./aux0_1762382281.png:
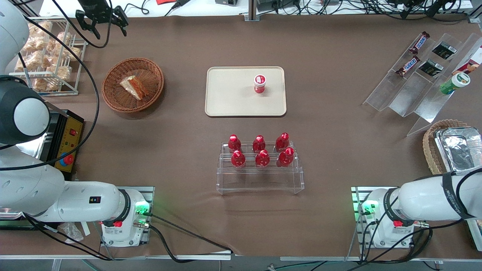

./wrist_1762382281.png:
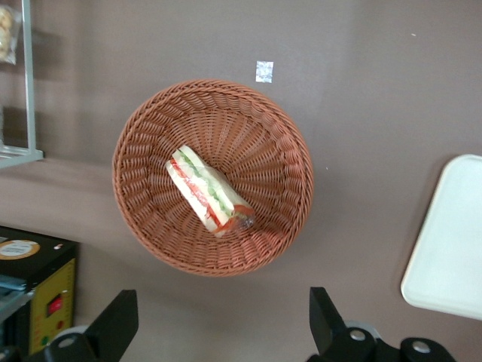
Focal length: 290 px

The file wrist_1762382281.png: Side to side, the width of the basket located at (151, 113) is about 289 mm.
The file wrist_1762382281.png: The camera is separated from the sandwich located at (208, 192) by 388 mm.
